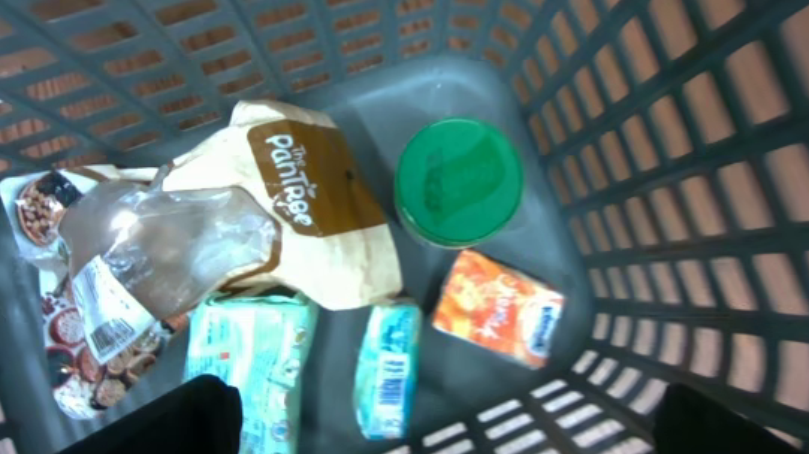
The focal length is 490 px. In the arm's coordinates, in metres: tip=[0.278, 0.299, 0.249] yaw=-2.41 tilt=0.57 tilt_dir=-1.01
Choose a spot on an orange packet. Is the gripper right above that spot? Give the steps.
Orange packet: at (497, 309)
Spot straight below the gripper: (409, 326)
Offset right in the picture ≈ 0.054 m
Offset up in the picture ≈ 0.008 m
Picture right, in the arm's axes = (cos(yaw), sin(yaw)) = (cos(-2.41), sin(-2.41)) = (-0.744, -0.668)
Picture up, in the arm's axes = (-sin(yaw), cos(yaw)) = (0.668, -0.744)
Move = offset right × picture right + offset up × picture up = 0.054 × (-0.744, -0.668) + 0.008 × (0.668, -0.744) = (-0.035, -0.042) m
New position = tip + move = (0.278, 0.299) + (-0.035, -0.042) = (0.243, 0.257) m
Distance to move = √((-0.035)² + (-0.042)²) = 0.055 m
Lined up (within 0.02 m)? 0.055 ≥ 0.02, so no
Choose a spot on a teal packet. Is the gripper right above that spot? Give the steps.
Teal packet: at (388, 365)
Spot straight below the gripper: (409, 326)
Offset right in the picture ≈ -0.012 m
Offset up in the picture ≈ -0.022 m
Picture right, in the arm's axes = (cos(yaw), sin(yaw)) = (cos(-2.41), sin(-2.41)) = (-0.744, -0.668)
Picture up, in the arm's axes = (-sin(yaw), cos(yaw)) = (0.668, -0.744)
Move = offset right × picture right + offset up × picture up = -0.012 × (-0.744, -0.668) + (-0.022) × (0.668, -0.744) = (-0.006, 0.024) m
New position = tip + move = (0.278, 0.299) + (-0.006, 0.024) = (0.272, 0.323) m
Distance to move = √((-0.006)² + 0.024²) = 0.025 m
Lined up (within 0.02 m)? 0.025 ≥ 0.02, so no
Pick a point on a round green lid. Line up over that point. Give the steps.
Round green lid: at (461, 168)
Spot straight below the gripper: (409, 326)
Offset right in the picture ≈ 0.024 m
Offset up in the picture ≈ 0.082 m
Picture right, in the arm's axes = (cos(yaw), sin(yaw)) = (cos(-2.41), sin(-2.41)) = (-0.744, -0.668)
Picture up, in the arm's axes = (-sin(yaw), cos(yaw)) = (0.668, -0.744)
Move = offset right × picture right + offset up × picture up = 0.024 × (-0.744, -0.668) + 0.082 × (0.668, -0.744) = (0.037, -0.077) m
New position = tip + move = (0.278, 0.299) + (0.037, -0.077) = (0.315, 0.222) m
Distance to move = √(0.037² + (-0.077)²) = 0.085 m
Already lined up (within 0.02 m)? 0.085 ≥ 0.02, so no
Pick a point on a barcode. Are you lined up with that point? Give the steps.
Barcode: at (111, 335)
Spot straight below the gripper: (409, 326)
Offset right in the picture ≈ -0.158 m
Offset up in the picture ≈ -0.006 m
Picture right, in the arm's axes = (cos(yaw), sin(yaw)) = (cos(-2.41), sin(-2.41)) = (-0.744, -0.668)
Picture up, in the arm's axes = (-sin(yaw), cos(yaw)) = (0.668, -0.744)
Move = offset right × picture right + offset up × picture up = -0.158 × (-0.744, -0.668) + (-0.006) × (0.668, -0.744) = (0.114, 0.110) m
New position = tip + move = (0.278, 0.299) + (0.114, 0.110) = (0.392, 0.409) m
Distance to move = √(0.114² + 0.110²) = 0.158 m
Lined up (within 0.02 m)? 0.158 ≥ 0.02, so no
